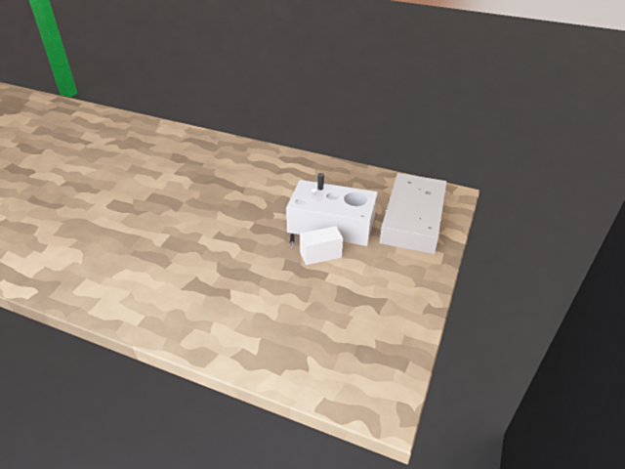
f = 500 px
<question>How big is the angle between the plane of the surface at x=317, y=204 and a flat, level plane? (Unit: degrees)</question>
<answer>0</answer>
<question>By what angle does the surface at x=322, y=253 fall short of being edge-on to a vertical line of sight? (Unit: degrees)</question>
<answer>0</answer>
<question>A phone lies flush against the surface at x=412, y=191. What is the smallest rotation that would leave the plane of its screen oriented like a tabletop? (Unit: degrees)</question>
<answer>0</answer>
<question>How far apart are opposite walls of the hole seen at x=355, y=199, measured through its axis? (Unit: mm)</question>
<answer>44</answer>
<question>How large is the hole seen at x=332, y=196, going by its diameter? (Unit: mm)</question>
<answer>25</answer>
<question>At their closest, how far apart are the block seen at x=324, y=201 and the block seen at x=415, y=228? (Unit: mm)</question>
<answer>21</answer>
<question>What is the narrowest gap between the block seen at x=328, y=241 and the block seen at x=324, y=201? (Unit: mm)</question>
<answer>14</answer>
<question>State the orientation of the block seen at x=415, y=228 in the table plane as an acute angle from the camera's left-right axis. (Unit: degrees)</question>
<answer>74</answer>
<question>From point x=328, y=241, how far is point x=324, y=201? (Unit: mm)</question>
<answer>96</answer>
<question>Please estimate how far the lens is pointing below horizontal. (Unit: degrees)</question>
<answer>40</answer>
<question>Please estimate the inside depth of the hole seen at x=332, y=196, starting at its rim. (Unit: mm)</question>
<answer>9</answer>
